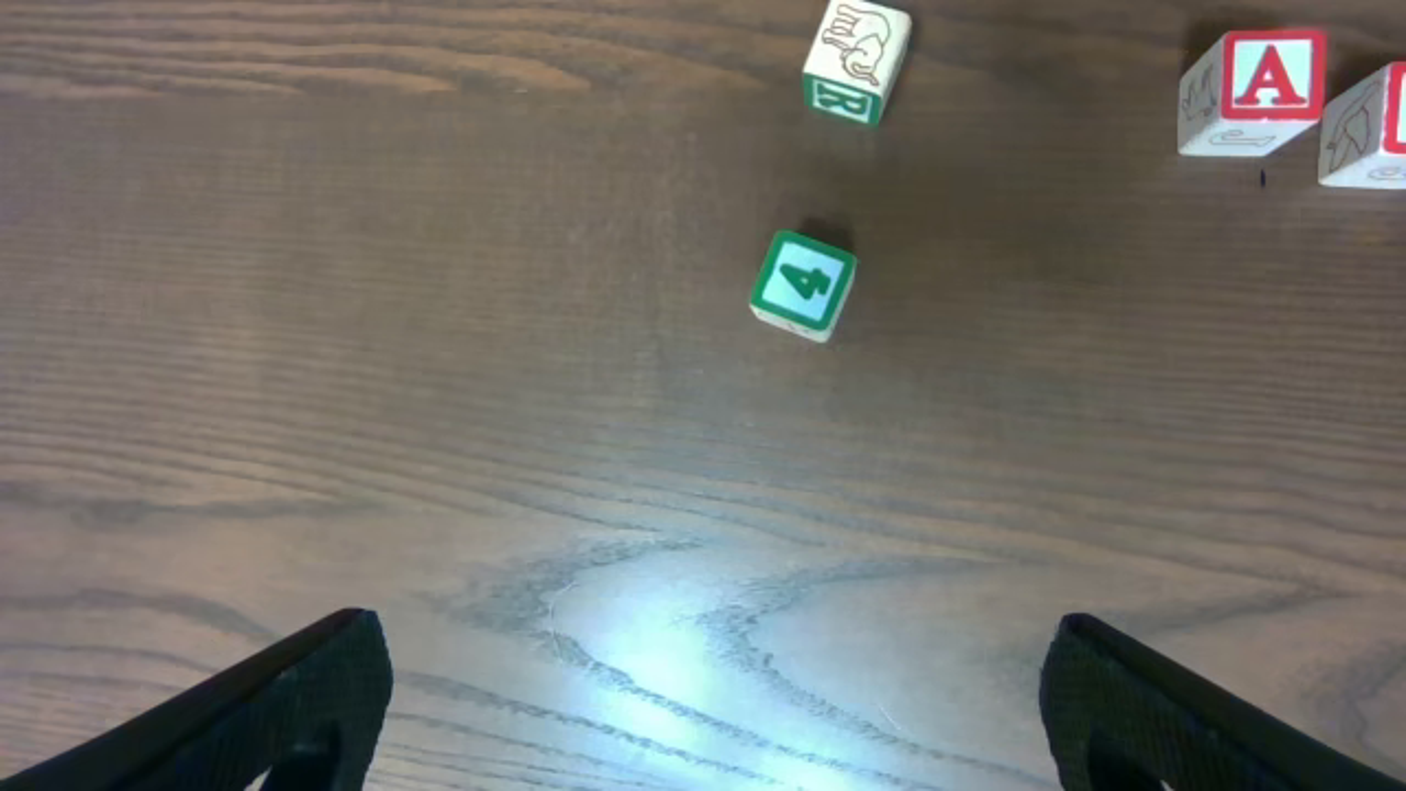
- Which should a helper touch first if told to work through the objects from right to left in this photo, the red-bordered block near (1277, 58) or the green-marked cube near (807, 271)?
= the red-bordered block
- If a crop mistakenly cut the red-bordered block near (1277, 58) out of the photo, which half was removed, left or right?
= right
